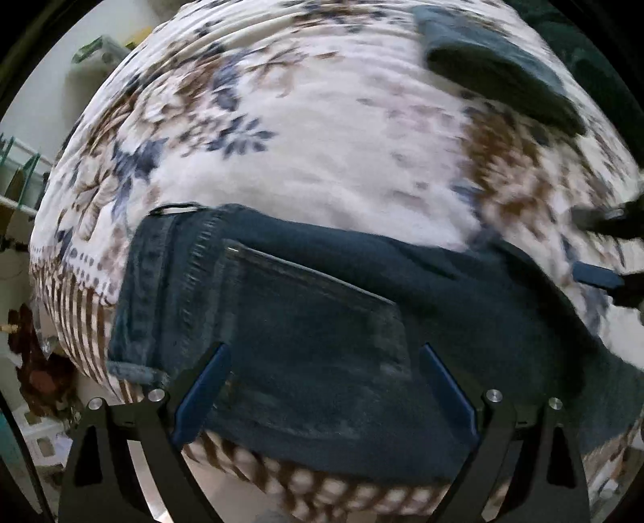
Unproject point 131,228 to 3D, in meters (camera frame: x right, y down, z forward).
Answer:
(-0.250, -0.058, 0.244)

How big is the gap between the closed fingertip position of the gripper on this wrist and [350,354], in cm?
5.9

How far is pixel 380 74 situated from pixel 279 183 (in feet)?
0.703

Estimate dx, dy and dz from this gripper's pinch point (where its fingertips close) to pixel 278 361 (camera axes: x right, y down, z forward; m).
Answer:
(-0.036, 0.034, 0.051)

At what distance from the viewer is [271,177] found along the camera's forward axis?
0.236m

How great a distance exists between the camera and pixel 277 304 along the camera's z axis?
191mm

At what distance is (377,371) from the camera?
0.574ft

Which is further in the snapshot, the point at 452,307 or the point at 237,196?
the point at 237,196

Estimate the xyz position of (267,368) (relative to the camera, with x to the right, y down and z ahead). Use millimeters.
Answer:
(-44, 75, 181)

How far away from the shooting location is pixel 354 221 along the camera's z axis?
0.221 meters

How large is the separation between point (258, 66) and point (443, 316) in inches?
16.48

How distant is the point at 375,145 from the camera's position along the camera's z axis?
0.234 m

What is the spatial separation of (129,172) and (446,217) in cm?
42.4

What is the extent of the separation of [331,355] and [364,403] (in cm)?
4.7

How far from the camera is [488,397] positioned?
6.5cm

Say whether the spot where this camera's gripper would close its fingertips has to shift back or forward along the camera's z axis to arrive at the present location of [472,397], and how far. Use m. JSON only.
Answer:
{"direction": "back", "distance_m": 0.063}

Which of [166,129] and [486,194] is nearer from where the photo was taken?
[486,194]

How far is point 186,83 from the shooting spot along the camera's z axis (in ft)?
0.936

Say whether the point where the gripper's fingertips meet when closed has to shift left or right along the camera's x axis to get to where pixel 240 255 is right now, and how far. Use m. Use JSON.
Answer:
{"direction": "left", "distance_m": 0.070}

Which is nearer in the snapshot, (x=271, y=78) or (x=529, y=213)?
(x=529, y=213)

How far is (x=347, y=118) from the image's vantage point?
24.4cm

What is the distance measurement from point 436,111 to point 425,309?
237 millimetres

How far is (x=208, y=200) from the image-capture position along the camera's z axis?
238 mm

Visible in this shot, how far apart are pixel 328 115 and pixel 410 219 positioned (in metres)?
0.157

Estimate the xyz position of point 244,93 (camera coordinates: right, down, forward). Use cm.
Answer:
(-11.2, -25.1, 26.5)
